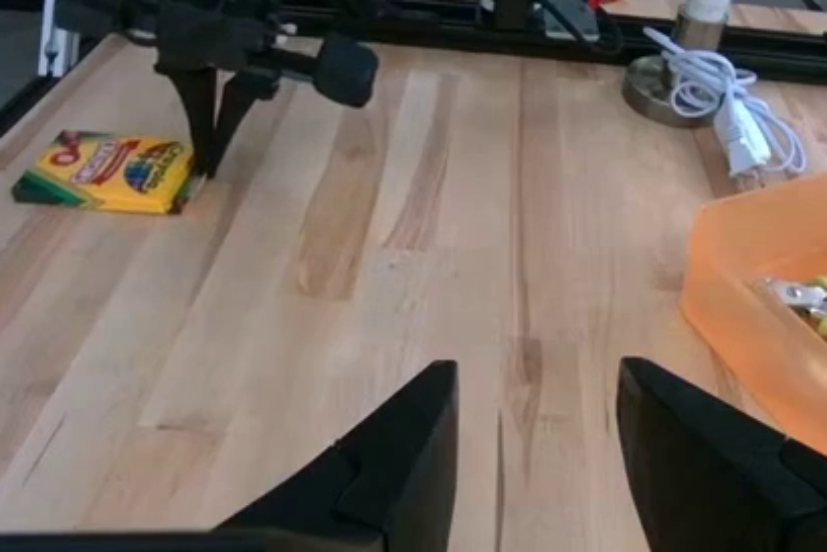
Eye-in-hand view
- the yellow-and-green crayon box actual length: 4.1 inches
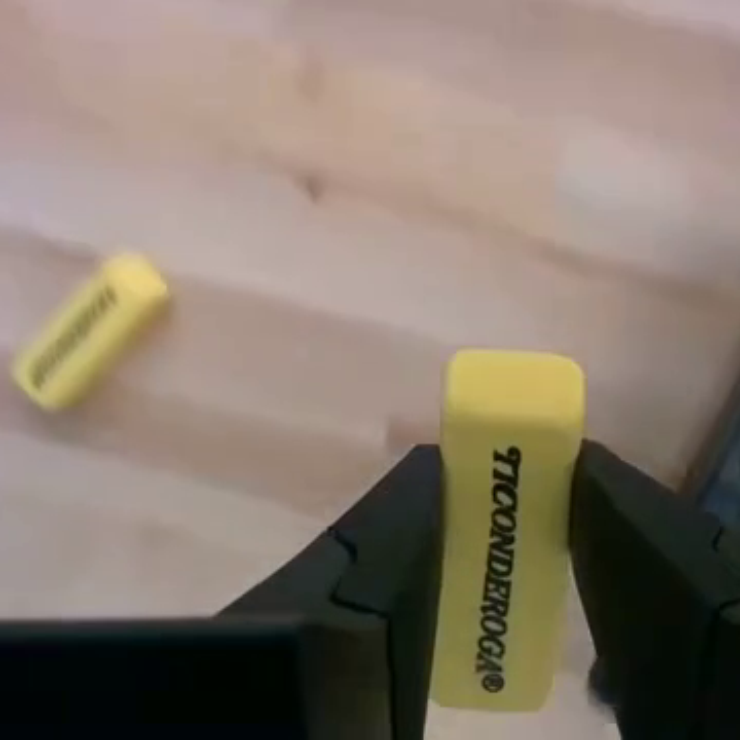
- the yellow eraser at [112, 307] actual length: 2.4 inches
